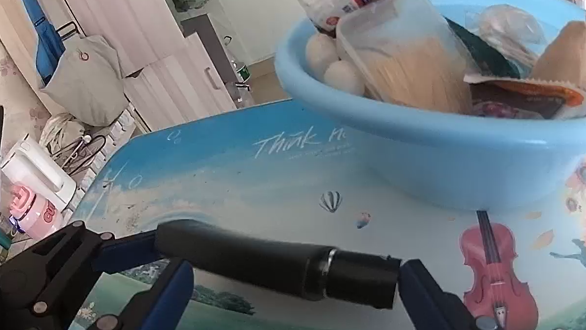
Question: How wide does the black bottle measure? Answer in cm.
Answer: 2.0

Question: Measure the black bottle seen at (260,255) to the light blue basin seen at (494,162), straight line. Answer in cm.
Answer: 10.5

